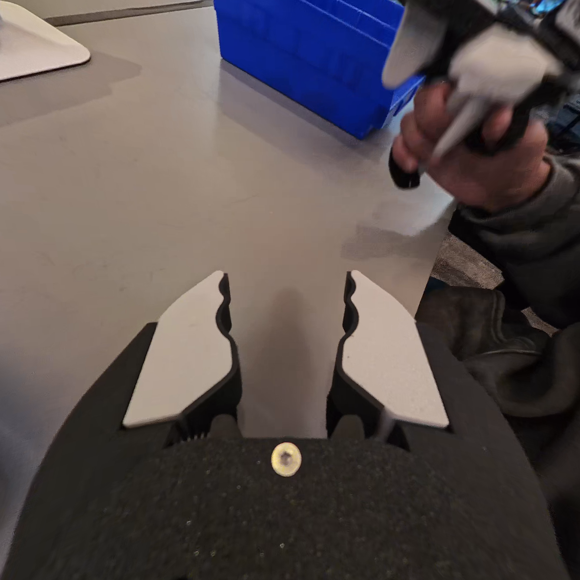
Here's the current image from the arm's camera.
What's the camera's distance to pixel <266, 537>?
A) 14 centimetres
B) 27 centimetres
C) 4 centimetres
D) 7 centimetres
C

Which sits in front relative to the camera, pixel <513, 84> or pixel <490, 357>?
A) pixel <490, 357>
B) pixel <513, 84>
B

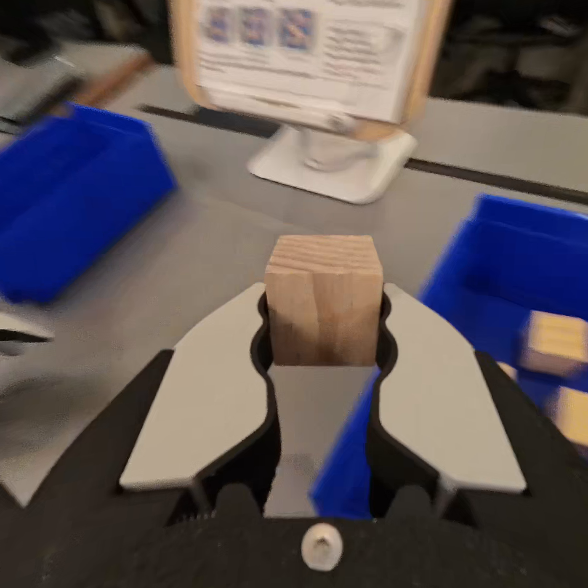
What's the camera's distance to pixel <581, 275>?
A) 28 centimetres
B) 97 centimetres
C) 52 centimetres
A

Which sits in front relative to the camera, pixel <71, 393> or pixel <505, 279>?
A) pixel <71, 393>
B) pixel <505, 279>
B

